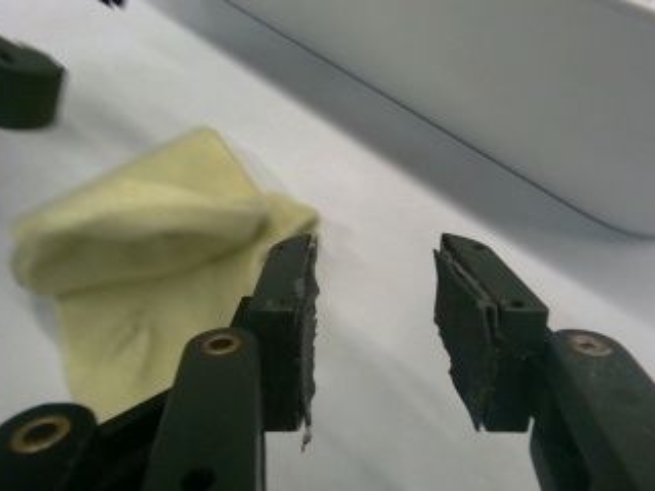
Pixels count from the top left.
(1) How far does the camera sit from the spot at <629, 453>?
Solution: 48 millimetres
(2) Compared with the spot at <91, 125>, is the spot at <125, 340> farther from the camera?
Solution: no
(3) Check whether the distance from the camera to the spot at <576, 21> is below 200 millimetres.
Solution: yes
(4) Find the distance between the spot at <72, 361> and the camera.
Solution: 147 millimetres
